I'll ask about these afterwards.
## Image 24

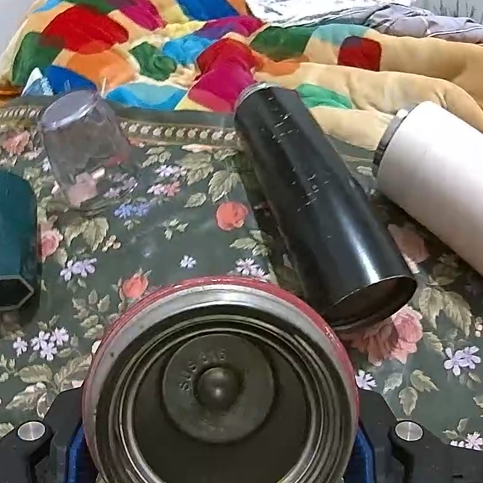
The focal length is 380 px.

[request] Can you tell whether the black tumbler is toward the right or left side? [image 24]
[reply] right
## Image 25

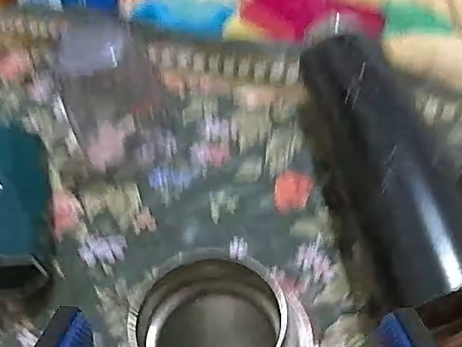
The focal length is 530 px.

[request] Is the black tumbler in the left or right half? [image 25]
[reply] right
